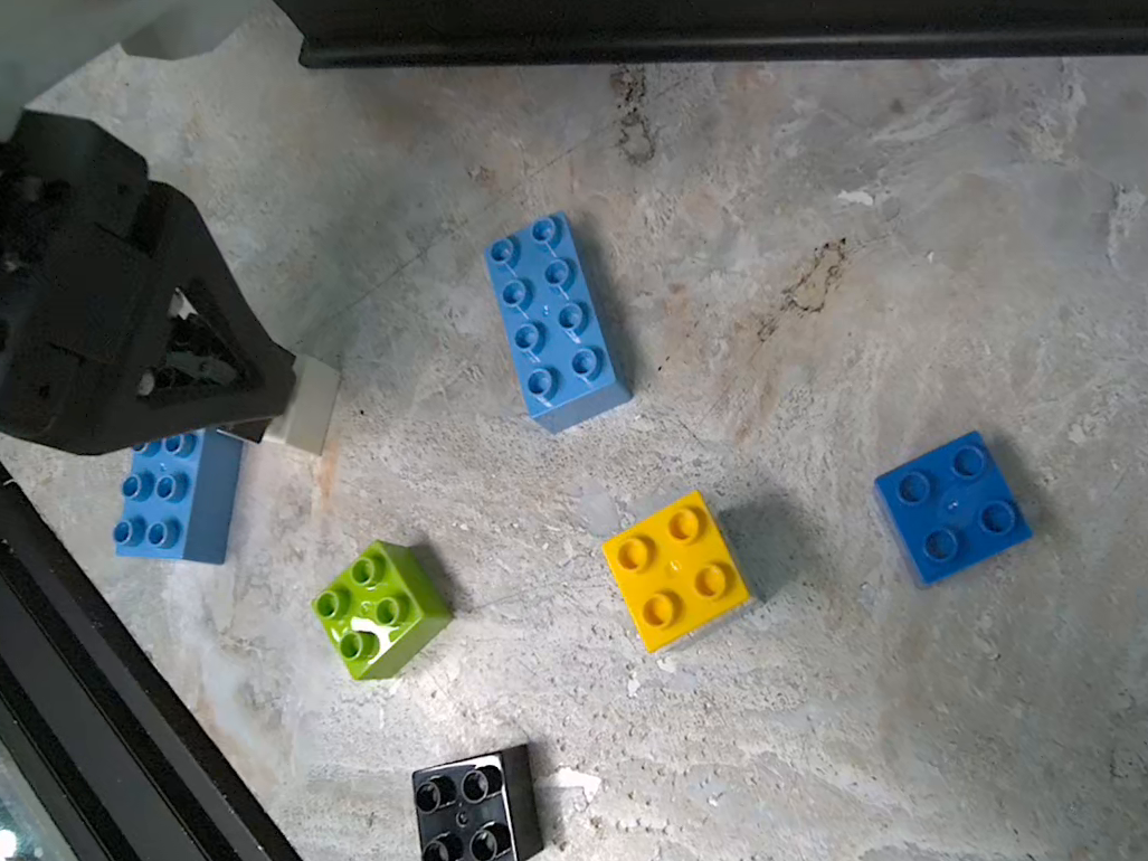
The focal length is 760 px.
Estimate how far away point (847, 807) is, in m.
0.22
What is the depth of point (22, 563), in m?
0.31
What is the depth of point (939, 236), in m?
0.24
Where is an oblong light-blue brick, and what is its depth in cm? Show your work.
Position in the image: (176, 494)
Edge pixels: (122, 486), (233, 505)
Size in pixels = sqrt((233 - 122)^2 + (505 - 486)^2) = 113 px
Real size ≈ 4.0 cm
Distance from the camera = focal length * real size / size in pixels = 760 * 4.0 / 113 = 26.9 cm
